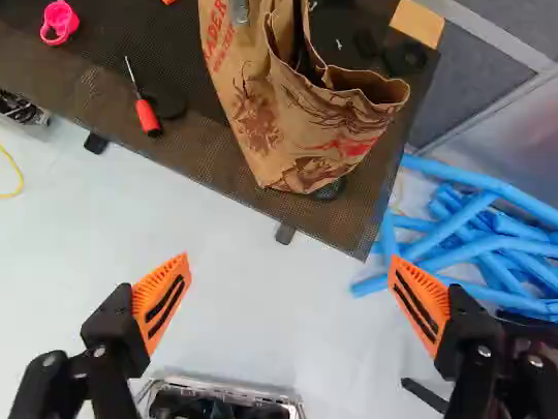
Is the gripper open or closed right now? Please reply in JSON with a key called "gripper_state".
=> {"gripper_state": "open"}
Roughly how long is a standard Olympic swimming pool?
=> 50 metres
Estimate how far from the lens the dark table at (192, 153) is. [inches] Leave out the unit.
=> 18
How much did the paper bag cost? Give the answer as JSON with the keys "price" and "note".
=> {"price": null, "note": "The photo doesn't show what the bag cost, so I can't tell."}
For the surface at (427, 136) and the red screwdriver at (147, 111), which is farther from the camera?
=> surface at (427, 136)
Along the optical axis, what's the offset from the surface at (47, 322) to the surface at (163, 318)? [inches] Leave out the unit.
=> -32
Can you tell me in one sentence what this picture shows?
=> A robot gripper with two orange fingers hovers over a white surface beside a dark mesh-topped surface holding a brown paper bag and a small tool with a red handle, with a pile of blue tubes to the right.
